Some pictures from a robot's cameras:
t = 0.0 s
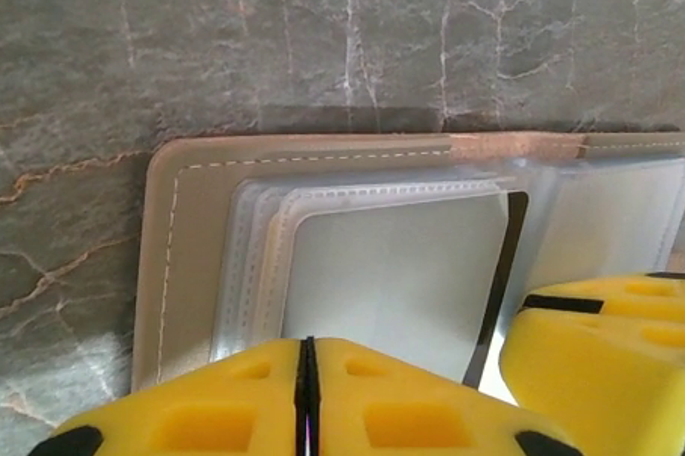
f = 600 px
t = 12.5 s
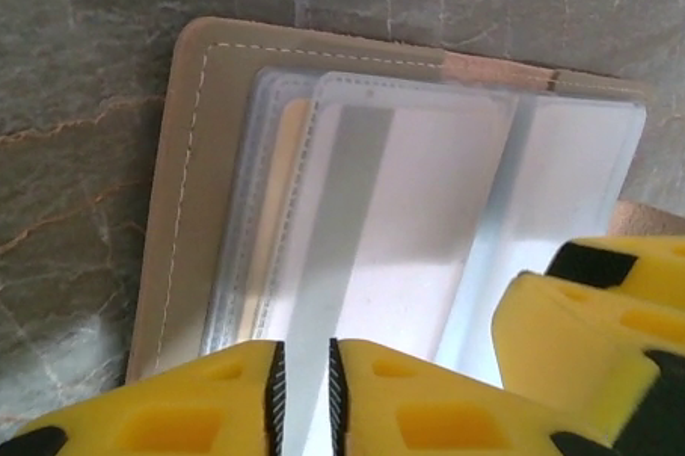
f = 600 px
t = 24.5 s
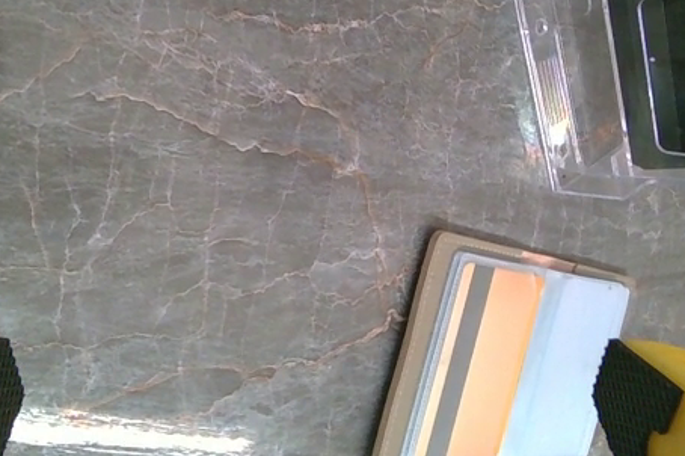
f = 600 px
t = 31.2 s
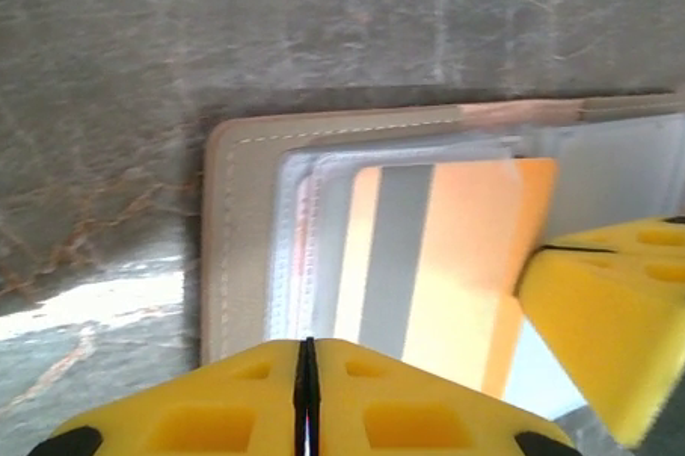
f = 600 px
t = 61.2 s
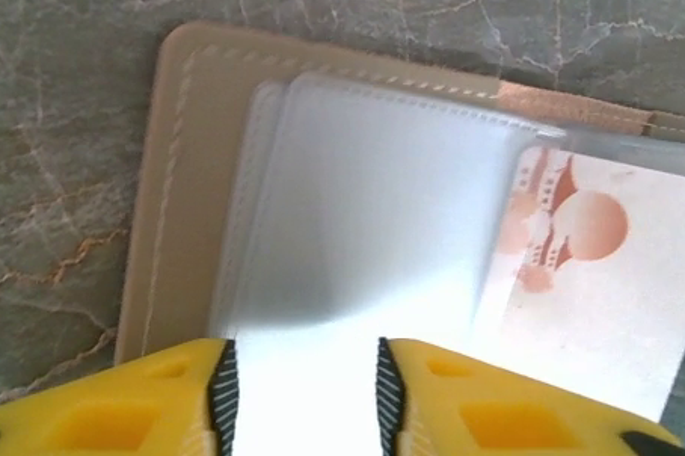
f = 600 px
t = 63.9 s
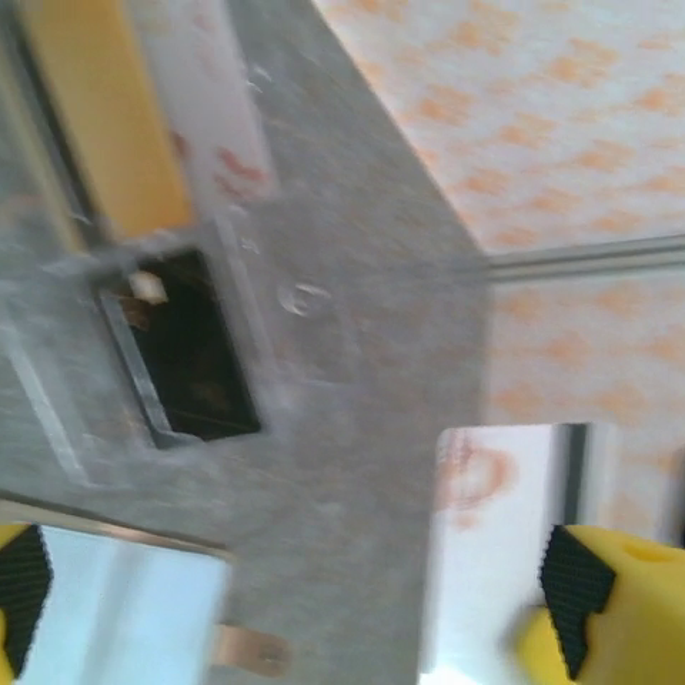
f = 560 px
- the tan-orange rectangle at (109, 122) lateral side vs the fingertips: left
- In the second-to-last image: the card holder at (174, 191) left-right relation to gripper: left
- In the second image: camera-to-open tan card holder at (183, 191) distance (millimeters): 94
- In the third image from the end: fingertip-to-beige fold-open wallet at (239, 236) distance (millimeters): 30
